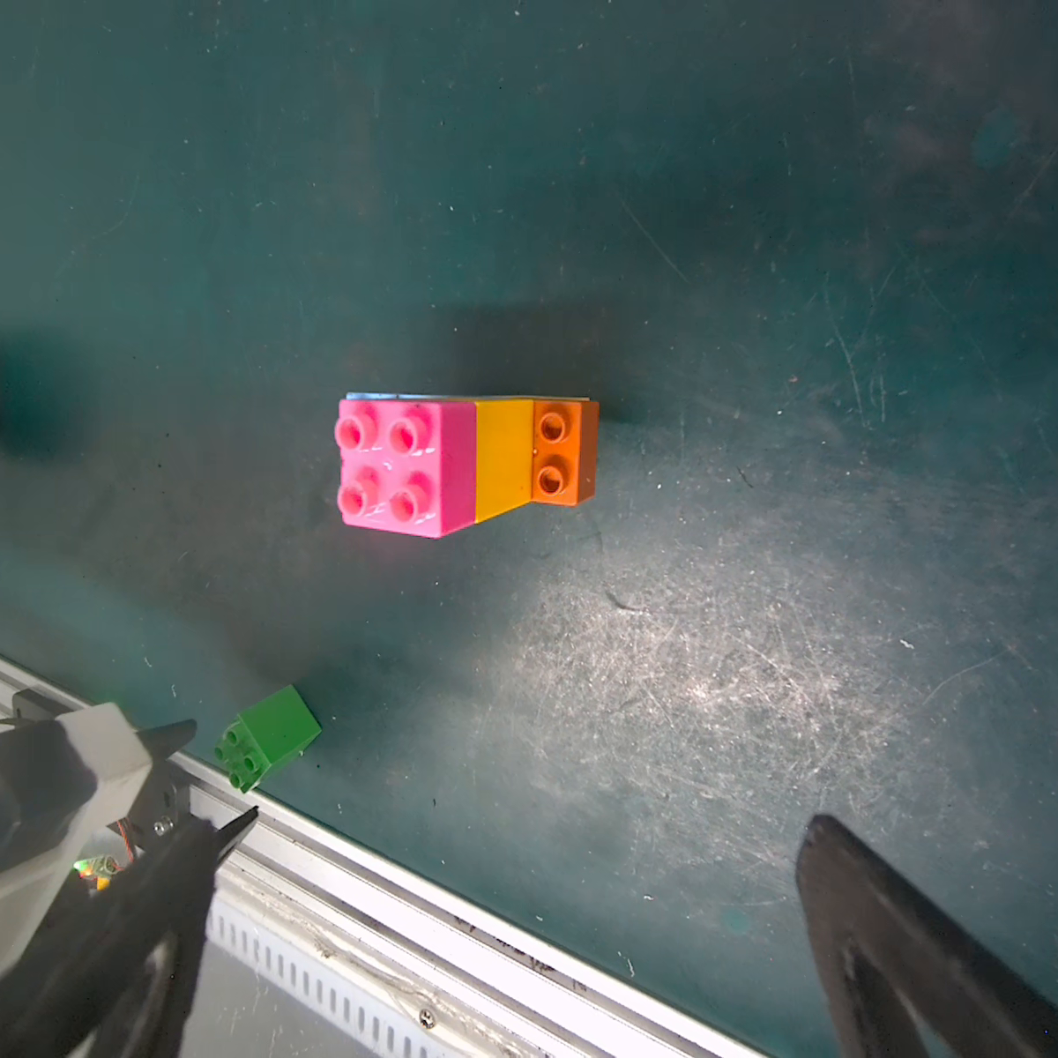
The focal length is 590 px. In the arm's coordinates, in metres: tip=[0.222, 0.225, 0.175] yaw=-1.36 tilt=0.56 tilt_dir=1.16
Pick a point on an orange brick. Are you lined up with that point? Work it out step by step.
Orange brick: pixel (562, 424)
Spot straight below the gripper: (681, 596)
Gap right in the picture ~ -0.030 m
Gap up in the picture ~ 0.065 m
Picture right, in the arm's axes = (cos(yaw), sin(yaw)) = (cos(-1.36), sin(-1.36)) = (0.209, -0.978)
Picture up, in the arm's axes = (-sin(yaw), cos(yaw)) = (0.978, 0.209)
Move = gap right * picture right + gap up * picture up = -0.030 * (0.209, -0.978) + 0.065 * (0.978, 0.209) = (0.057, 0.043) m
Target = tip + move = (0.222, 0.225) + (0.057, 0.043) = (0.279, 0.268) m
Length of the move = sqrt(0.057**2 + 0.043**2) = 0.071 m
Lined up (within 0.02 m)? 0.071 >= 0.02, so no
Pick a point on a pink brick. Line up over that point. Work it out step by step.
Pink brick: pixel (404, 443)
Spot straight below the gripper: (681, 596)
Gap right in the picture ~ -0.053 m
Gap up in the picture ~ 0.060 m
Picture right, in the arm's axes = (cos(yaw), sin(yaw)) = (cos(-1.36), sin(-1.36)) = (0.209, -0.978)
Picture up, in the arm's axes = (-sin(yaw), cos(yaw)) = (0.978, 0.209)
Move = gap right * picture right + gap up * picture up = -0.053 * (0.209, -0.978) + 0.060 * (0.978, 0.209) = (0.048, 0.064) m
Target = tip + move = (0.222, 0.225) + (0.048, 0.064) = (0.270, 0.289) m
Length of the move = sqrt(0.048**2 + 0.064**2) = 0.080 m
Lined up already (within 0.02 m)? 0.080 >= 0.02, so no
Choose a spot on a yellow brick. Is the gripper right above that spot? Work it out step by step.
Yellow brick: pixel (504, 416)
Spot straight below the gripper: (681, 596)
Gap right in the picture ~ -0.040 m
Gap up in the picture ~ 0.067 m
Picture right, in the arm's axes = (cos(yaw), sin(yaw)) = (cos(-1.36), sin(-1.36)) = (0.209, -0.978)
Picture up, in the arm's axes = (-sin(yaw), cos(yaw)) = (0.978, 0.209)
Move = gap right * picture right + gap up * picture up = -0.040 * (0.209, -0.978) + 0.067 * (0.978, 0.209) = (0.057, 0.053) m
Target = tip + move = (0.222, 0.225) + (0.057, 0.053) = (0.279, 0.278) m
Length of the move = sqrt(0.057**2 + 0.053**2) = 0.078 m
Lined up (within 0.02 m)? 0.078 >= 0.02, so no
